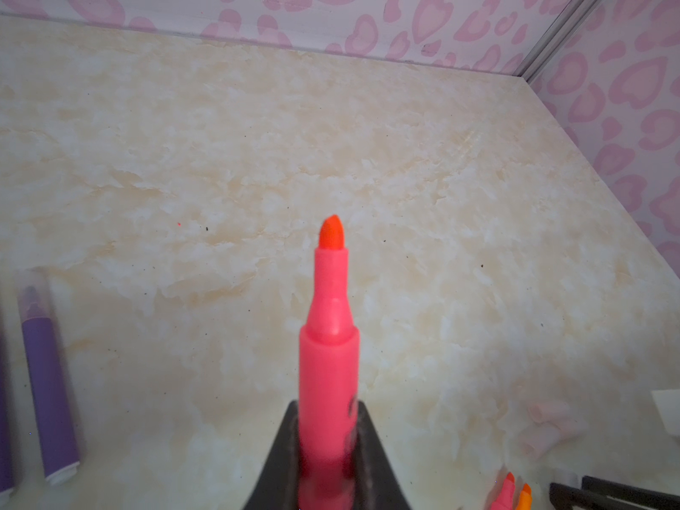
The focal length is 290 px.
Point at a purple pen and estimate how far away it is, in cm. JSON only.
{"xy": [53, 415], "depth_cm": 17.7}
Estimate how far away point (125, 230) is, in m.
0.249
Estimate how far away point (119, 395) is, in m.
0.198
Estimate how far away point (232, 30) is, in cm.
42.7
